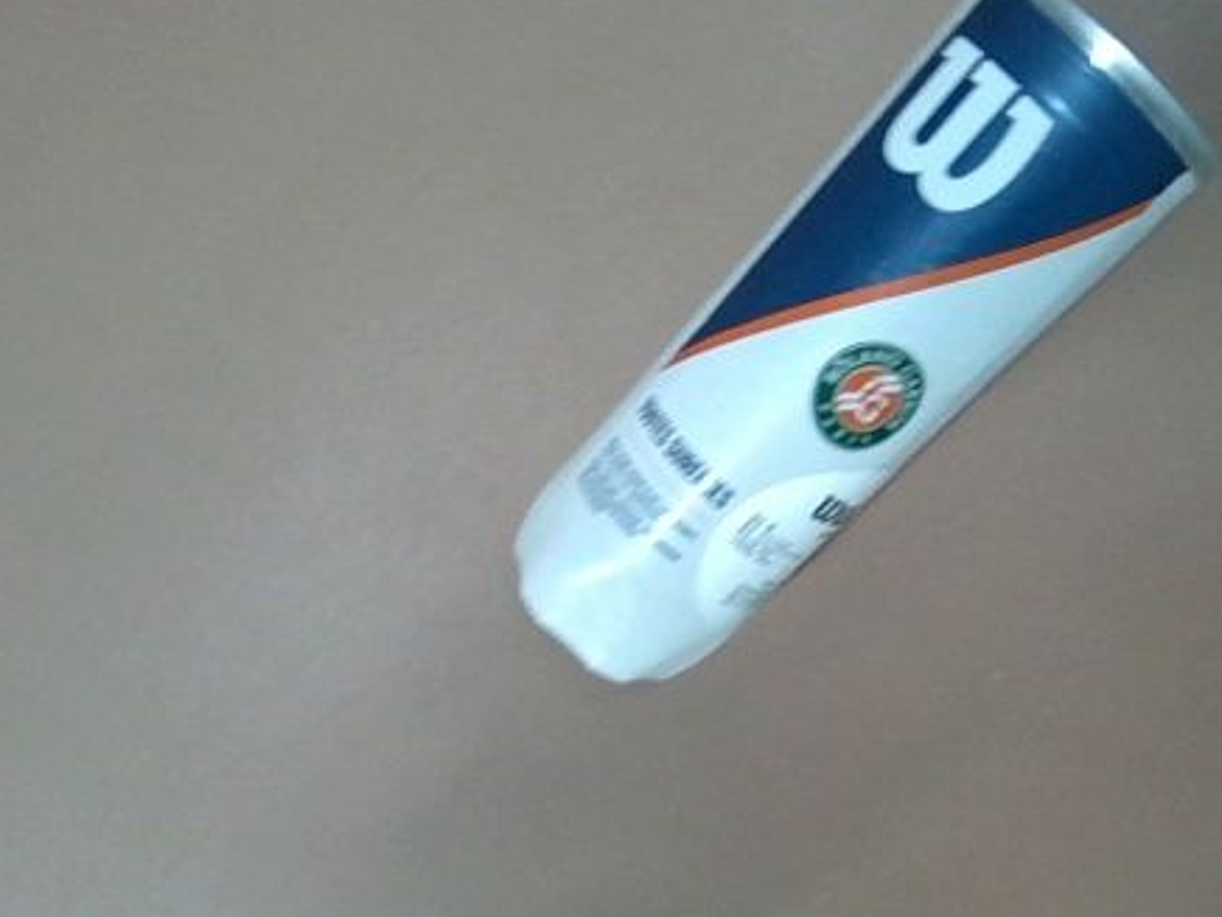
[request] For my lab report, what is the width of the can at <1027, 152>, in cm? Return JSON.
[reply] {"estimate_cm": 6.8}
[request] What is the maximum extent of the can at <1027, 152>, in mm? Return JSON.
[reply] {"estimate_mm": 208}
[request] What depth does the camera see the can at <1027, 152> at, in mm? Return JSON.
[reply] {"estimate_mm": 248}
